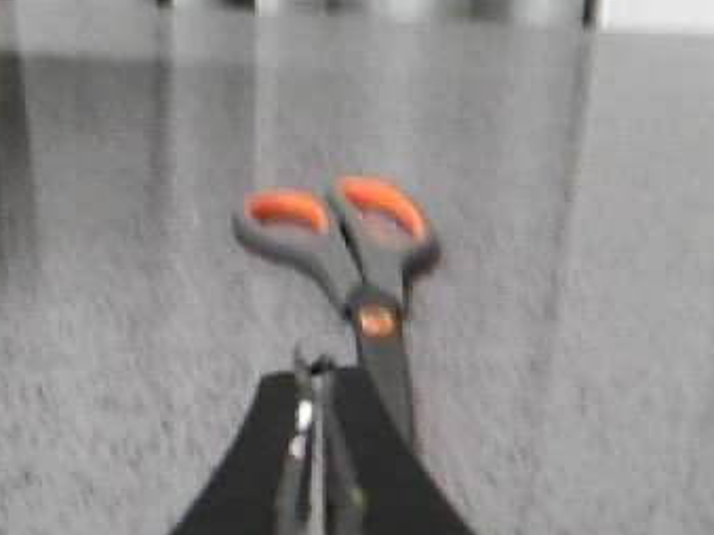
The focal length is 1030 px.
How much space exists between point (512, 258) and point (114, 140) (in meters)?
0.21

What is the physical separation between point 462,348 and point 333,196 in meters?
0.11

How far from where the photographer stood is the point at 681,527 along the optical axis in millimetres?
269

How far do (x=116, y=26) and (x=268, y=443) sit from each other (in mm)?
654

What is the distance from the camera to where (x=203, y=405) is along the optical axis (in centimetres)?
30.3

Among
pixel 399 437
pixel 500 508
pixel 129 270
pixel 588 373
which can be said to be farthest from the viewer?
pixel 129 270

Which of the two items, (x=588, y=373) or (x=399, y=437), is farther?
(x=588, y=373)

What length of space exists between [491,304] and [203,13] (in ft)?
1.52

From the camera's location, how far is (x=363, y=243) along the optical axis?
1.256ft

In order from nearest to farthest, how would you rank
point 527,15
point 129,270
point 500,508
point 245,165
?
point 500,508 < point 129,270 < point 245,165 < point 527,15

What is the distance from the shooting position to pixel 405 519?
0.276 ft

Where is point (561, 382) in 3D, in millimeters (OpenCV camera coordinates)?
(62, 35, 323)

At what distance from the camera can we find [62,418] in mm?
294

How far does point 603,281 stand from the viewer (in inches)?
15.26

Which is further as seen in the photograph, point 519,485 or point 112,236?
point 112,236

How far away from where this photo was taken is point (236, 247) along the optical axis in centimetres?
40.0

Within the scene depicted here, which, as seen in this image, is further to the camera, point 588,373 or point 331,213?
point 331,213

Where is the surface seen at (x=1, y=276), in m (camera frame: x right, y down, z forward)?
(-0.127, 0.003, 0.366)

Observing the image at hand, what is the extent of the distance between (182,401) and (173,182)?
0.563 feet

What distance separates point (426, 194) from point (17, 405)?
0.22m

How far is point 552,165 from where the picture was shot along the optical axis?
19.76 inches

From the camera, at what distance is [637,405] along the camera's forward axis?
12.37 inches

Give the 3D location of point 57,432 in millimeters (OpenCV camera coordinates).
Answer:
(-82, 45, 288)
